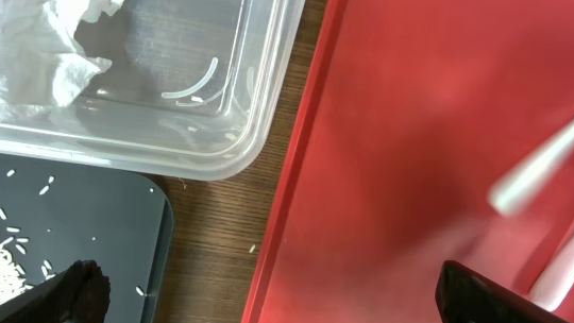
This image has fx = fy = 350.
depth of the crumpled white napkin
The camera sees the crumpled white napkin at a depth of 17.1 centimeters.
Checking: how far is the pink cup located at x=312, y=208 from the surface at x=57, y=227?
There isn't a pink cup in this view.
